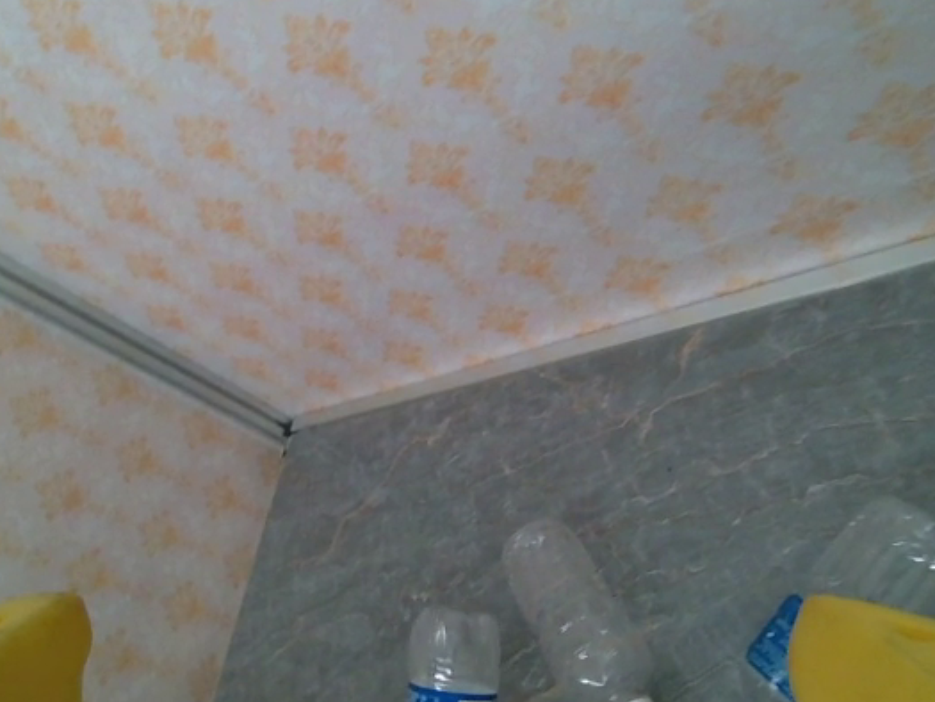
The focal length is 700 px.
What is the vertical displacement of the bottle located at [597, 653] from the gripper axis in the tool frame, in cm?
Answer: Down 28.4 cm.
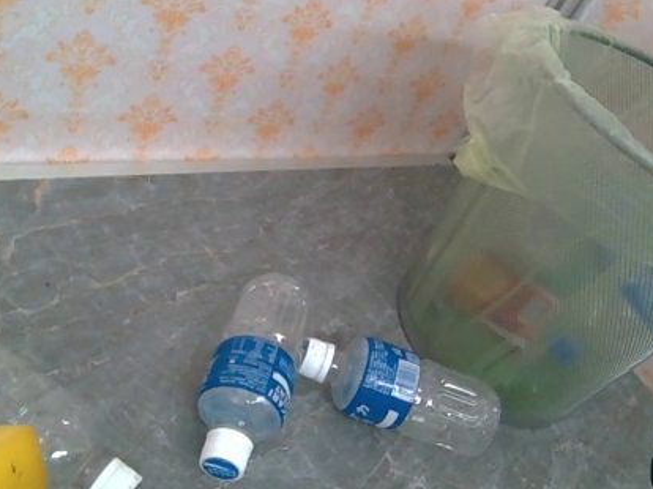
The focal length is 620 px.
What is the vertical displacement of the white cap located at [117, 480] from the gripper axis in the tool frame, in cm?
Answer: Down 21.4 cm.
